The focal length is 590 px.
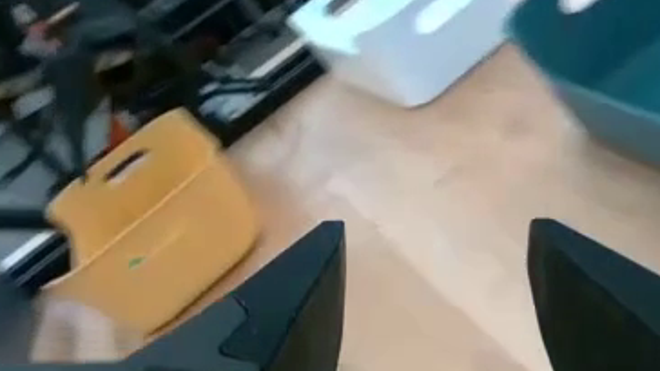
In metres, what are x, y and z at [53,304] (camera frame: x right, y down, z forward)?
(-0.257, 0.111, 0.577)

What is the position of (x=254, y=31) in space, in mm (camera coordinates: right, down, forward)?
(-501, -1045, 3959)

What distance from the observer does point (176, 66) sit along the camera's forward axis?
23.73 inches

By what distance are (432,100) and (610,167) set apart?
0.185 metres

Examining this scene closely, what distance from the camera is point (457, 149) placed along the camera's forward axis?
39.3 centimetres

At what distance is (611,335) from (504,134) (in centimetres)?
31.6

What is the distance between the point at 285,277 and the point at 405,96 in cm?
39.4

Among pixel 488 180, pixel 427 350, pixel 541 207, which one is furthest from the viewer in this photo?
pixel 488 180

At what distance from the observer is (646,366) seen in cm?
6.5

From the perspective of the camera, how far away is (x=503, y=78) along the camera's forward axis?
428mm

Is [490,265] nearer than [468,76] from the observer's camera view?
Yes

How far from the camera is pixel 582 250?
8.7cm

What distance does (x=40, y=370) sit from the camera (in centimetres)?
3.7

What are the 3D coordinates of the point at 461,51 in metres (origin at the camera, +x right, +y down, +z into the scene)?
(0.104, -0.106, 0.450)

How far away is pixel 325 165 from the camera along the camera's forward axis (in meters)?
0.482

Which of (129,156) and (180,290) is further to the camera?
(129,156)

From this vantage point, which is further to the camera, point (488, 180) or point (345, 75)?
point (345, 75)

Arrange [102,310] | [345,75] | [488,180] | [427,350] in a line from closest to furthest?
[427,350] → [488,180] → [102,310] → [345,75]

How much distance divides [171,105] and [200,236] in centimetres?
24.9

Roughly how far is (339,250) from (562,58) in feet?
0.927

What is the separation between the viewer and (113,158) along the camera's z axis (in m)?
0.562

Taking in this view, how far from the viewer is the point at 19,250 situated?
2.058 ft

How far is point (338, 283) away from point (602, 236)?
219 millimetres
